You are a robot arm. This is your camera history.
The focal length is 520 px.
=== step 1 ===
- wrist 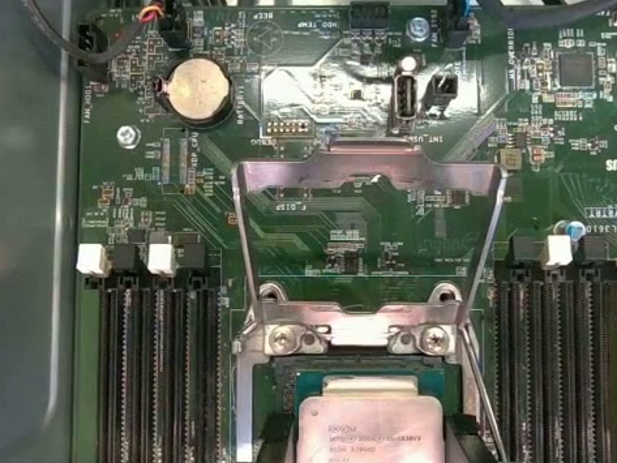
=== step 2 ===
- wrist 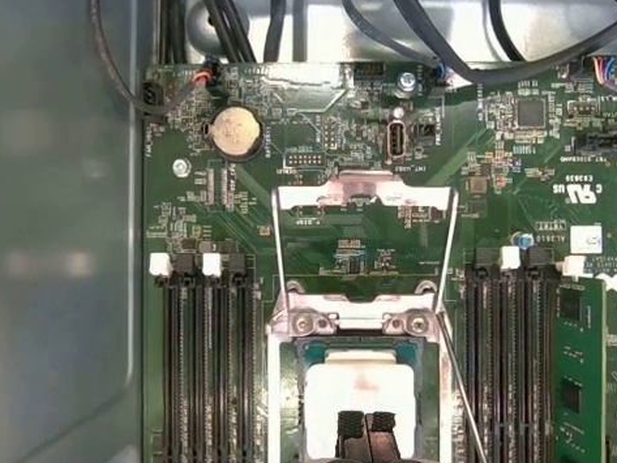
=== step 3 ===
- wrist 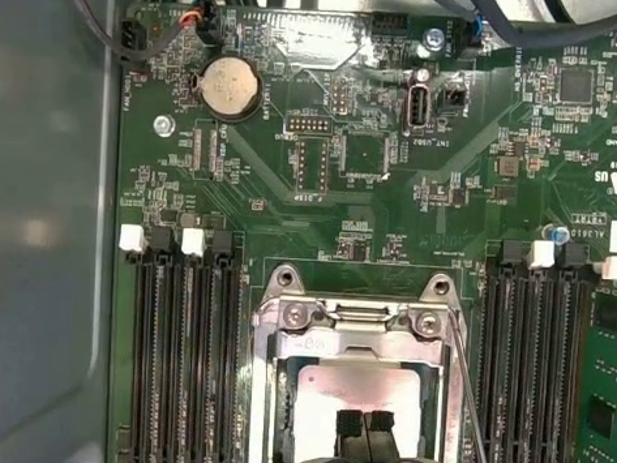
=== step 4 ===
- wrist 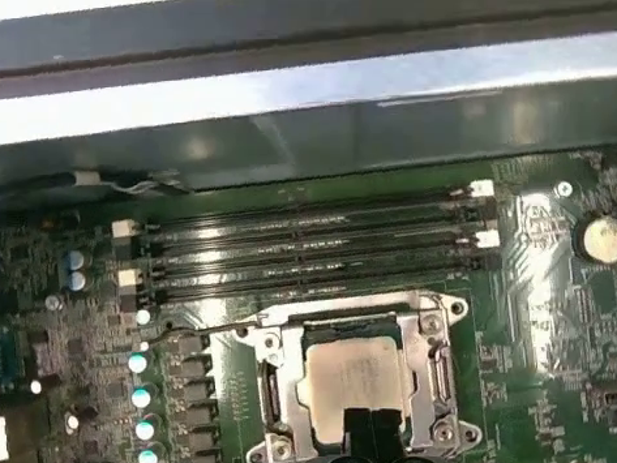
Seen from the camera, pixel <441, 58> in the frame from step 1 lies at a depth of 6.6 inches.
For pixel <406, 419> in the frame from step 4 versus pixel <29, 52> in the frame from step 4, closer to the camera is pixel <29, 52> in the frame from step 4.
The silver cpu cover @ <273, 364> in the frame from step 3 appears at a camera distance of 7.3 inches.
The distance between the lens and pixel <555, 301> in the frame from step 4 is 8.6 inches.
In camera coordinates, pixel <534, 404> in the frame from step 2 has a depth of 8.0 inches.
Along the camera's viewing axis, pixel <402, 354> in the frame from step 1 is 6.2 inches out.
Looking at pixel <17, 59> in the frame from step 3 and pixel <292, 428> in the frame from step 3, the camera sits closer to pixel <17, 59> in the frame from step 3.
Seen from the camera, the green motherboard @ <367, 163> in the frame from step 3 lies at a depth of 7.2 inches.
